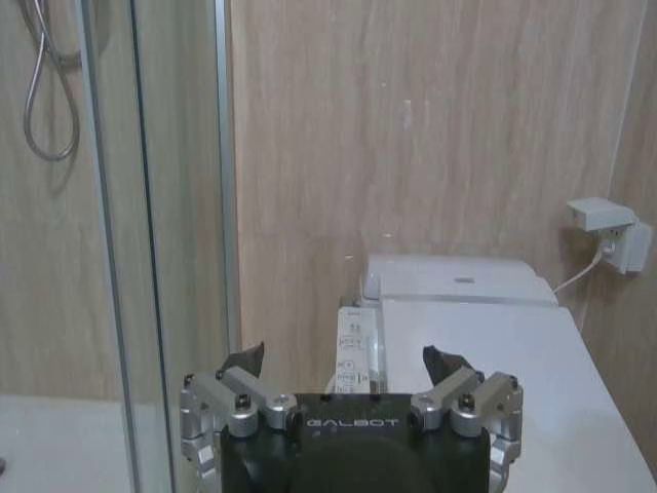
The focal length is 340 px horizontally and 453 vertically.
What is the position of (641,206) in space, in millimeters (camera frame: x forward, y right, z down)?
(846, 795, -79)

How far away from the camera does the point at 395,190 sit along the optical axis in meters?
0.94

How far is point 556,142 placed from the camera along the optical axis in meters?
0.88

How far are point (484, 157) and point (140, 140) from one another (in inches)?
32.31

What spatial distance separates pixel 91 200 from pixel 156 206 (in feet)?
1.79

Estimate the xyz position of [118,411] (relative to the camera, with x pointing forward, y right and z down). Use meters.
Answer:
(1.067, -0.684, 0.394)

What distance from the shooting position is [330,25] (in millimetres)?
894

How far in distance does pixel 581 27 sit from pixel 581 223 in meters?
0.37

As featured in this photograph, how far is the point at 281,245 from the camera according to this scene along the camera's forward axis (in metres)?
0.97

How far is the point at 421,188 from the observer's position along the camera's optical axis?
937mm

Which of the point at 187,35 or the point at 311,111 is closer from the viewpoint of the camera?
the point at 187,35

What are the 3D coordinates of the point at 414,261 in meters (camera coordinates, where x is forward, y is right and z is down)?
(0.826, 0.206, 0.024)

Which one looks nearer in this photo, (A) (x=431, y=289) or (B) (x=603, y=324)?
(A) (x=431, y=289)

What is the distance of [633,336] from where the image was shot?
849 mm

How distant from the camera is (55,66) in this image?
920 millimetres

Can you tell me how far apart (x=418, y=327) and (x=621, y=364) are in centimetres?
66.4

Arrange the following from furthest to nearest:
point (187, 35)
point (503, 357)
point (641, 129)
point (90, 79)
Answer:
point (641, 129) > point (187, 35) > point (503, 357) > point (90, 79)

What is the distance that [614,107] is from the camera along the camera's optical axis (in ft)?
2.81

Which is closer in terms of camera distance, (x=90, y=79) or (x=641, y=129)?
(x=90, y=79)

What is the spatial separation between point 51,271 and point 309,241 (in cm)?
78.8

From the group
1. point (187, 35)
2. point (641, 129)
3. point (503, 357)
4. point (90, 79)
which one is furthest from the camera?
point (641, 129)

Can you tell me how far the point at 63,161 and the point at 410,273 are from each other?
0.99m

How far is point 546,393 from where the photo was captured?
56.3cm
